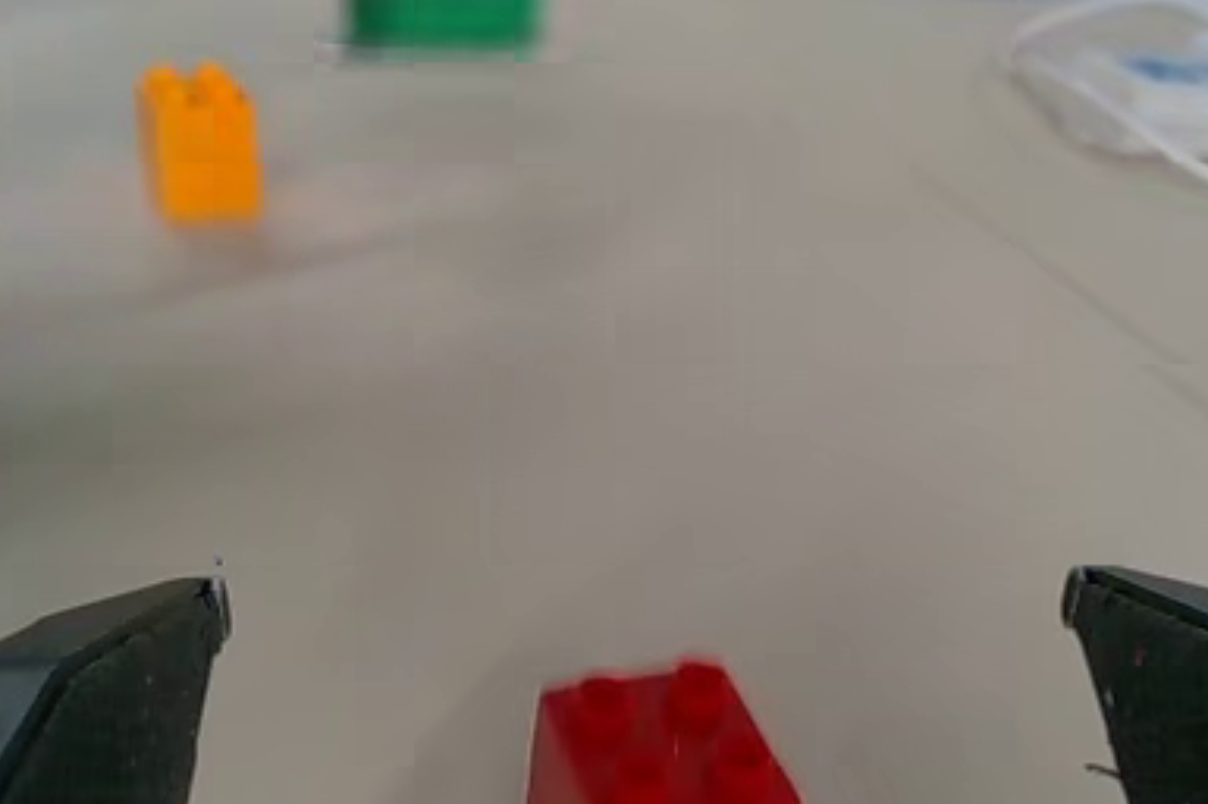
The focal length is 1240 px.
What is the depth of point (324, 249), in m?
0.413
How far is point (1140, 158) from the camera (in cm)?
59.8
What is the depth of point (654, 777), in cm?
18.5
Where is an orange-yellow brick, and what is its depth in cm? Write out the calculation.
Position in the image: (199, 124)
Edges: (194, 73), (206, 221)
Size in the image = sqrt((206 - 194)**2 + (221 - 73)**2) = 148 px
Real size ~ 4.8 cm
Distance = focal length * real size / size in the image = 1240 * 4.8 / 148 = 40.2 cm
